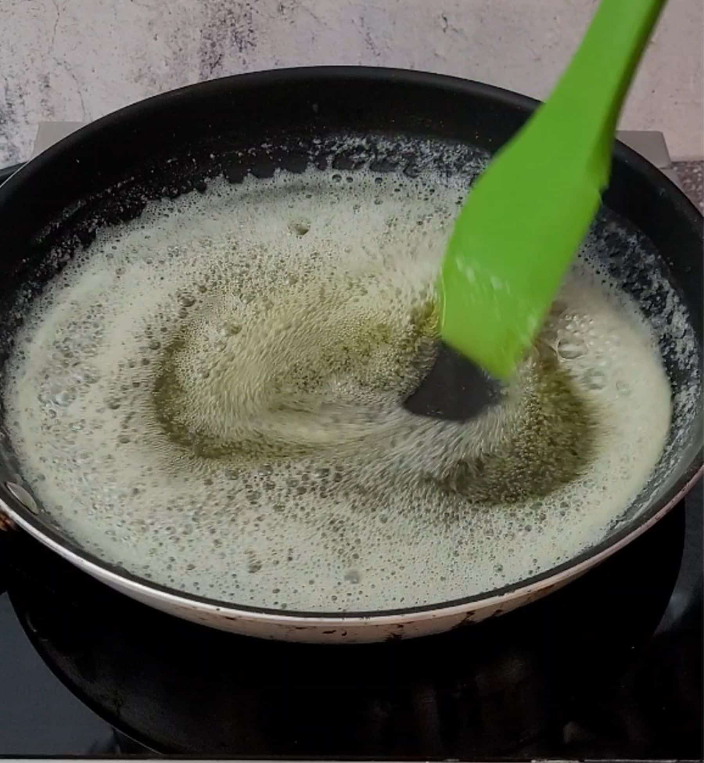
the bubbling butter distance from lens	549mm.
the bubbling butter len	235mm.
